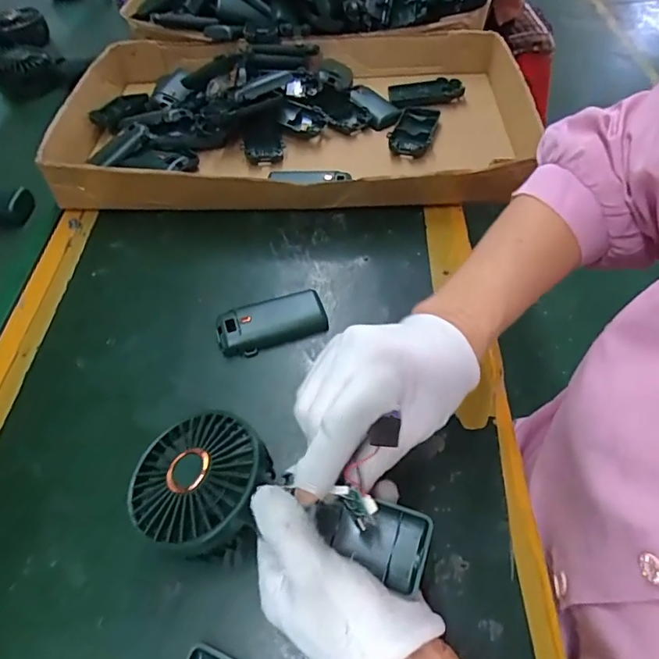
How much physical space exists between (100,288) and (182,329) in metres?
0.106

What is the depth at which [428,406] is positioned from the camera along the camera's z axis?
0.267m

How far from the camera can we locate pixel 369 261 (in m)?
0.474

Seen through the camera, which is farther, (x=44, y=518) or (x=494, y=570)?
(x=44, y=518)

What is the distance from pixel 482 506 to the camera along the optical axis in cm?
33.3

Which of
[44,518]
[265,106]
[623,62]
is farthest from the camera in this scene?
[623,62]

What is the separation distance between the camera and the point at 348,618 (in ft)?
0.746

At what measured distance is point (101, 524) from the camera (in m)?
0.338

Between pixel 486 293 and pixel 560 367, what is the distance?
0.978 meters

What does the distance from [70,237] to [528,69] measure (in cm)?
113.0

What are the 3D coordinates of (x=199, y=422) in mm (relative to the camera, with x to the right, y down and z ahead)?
(-86, 61, 326)

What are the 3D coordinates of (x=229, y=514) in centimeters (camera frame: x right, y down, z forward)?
(-5.6, 10.4, 27.6)

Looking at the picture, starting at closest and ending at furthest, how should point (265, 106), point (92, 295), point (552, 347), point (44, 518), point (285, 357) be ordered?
point (44, 518)
point (285, 357)
point (92, 295)
point (265, 106)
point (552, 347)

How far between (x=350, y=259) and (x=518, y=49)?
3.382 ft

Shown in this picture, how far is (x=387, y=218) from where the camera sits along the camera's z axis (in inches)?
20.17

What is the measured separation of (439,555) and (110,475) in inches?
9.29

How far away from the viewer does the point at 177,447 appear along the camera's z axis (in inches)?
12.48

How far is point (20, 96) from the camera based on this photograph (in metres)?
0.739

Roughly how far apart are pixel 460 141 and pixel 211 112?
296mm

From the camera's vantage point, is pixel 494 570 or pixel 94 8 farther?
pixel 94 8

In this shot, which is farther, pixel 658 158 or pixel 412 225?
pixel 412 225

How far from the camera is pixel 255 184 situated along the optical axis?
0.481 metres

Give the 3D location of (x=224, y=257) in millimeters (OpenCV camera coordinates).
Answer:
(-106, -73, 498)
